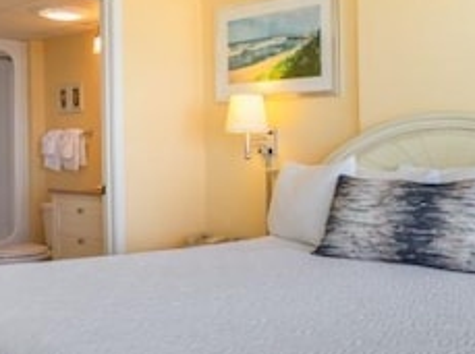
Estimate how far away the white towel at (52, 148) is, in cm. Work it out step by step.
Edge pixels: (50, 130), (52, 171)
Physical size ≈ 37.1 cm
Size in the image = √((52 - 50)² + (171 - 130)²) = 41 px
Focal length ≈ 650 px
Depth = focal length · physical size / size in the image = 650 · 37.1 / 41 = 588.2 cm
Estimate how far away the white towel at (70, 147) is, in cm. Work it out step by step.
Edge pixels: (71, 128), (74, 171)
Physical size ≈ 37.4 cm
Size in the image = √((74 - 71)² + (171 - 128)²) = 43 px
Depth = focal length · physical size / size in the image = 650 · 37.4 / 43 = 565.3 cm
